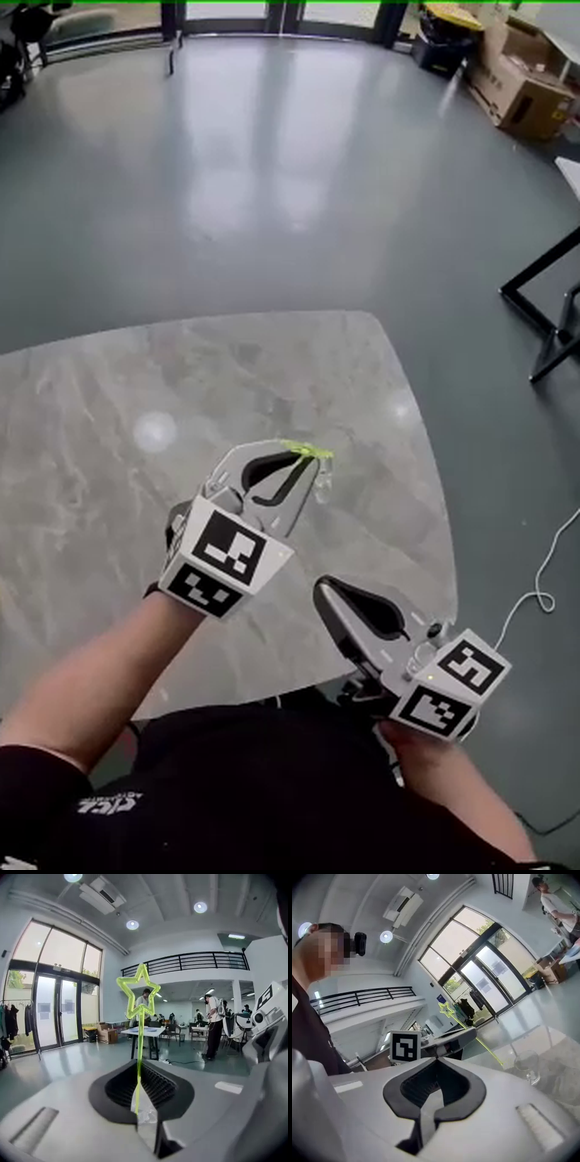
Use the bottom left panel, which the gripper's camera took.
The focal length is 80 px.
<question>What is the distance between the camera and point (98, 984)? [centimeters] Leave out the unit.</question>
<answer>331</answer>
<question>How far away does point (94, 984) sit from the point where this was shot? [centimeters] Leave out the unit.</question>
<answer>311</answer>
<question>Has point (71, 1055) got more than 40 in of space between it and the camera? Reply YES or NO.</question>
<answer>YES.</answer>
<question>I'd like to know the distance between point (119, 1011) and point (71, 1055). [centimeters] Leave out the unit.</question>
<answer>293</answer>
